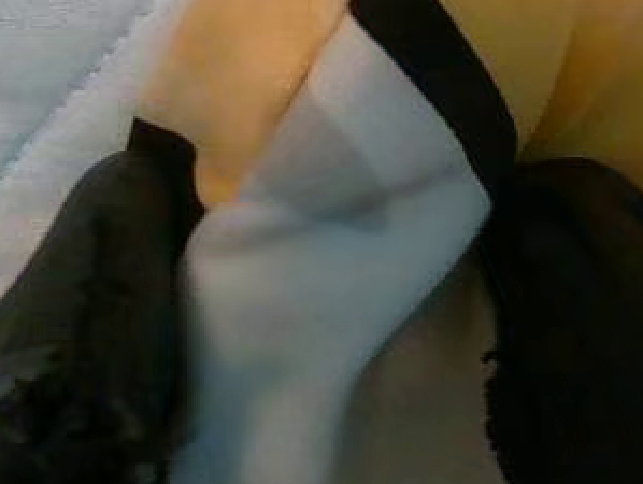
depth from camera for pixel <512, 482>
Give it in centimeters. 7.8 centimeters.
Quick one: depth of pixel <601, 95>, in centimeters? 8.5 centimeters.
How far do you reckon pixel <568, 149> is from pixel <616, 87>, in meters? 0.008 meters.
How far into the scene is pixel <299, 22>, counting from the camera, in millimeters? 75 millimeters.
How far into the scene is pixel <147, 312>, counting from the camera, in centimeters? 7.3 centimeters.
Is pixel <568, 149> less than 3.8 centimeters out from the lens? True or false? False.
